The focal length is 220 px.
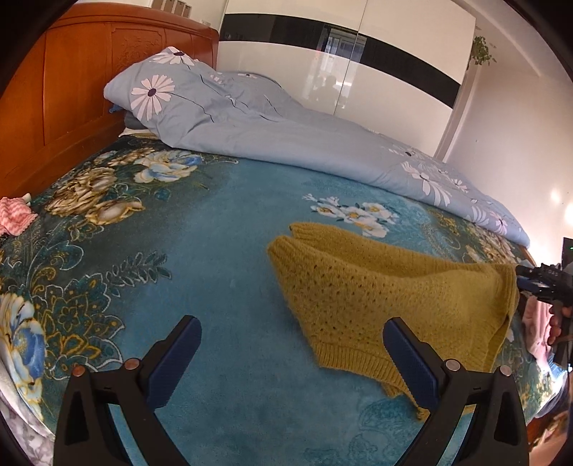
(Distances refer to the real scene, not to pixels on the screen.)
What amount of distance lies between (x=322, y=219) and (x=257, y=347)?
280 mm

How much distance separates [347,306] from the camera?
191mm

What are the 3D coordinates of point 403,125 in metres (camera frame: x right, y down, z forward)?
(0.982, -1.100, 1.491)

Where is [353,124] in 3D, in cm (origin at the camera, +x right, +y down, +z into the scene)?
(39.8, -80.8, 118.0)

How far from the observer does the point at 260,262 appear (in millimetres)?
300

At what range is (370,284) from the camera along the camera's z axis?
0.188 metres

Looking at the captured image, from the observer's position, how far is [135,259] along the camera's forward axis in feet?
0.823

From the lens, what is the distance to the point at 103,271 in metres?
0.219

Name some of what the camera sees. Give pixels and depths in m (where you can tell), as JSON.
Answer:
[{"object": "small pink cloth", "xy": [14, 215]}, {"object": "wooden headboard", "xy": [72, 82]}, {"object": "mustard-yellow knitted sweater", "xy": [387, 298], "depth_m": 0.186}, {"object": "teal flowered bedspread", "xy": [215, 258], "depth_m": 0.286}]

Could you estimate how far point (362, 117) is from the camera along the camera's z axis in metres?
1.503

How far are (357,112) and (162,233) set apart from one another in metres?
1.794

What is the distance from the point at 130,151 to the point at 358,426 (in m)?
0.804

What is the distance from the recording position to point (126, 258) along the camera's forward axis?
0.807 ft

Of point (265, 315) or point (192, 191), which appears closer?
point (265, 315)

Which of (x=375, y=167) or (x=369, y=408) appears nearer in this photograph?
(x=369, y=408)

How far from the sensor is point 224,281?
26.2 centimetres

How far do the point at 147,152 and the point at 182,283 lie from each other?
502 mm
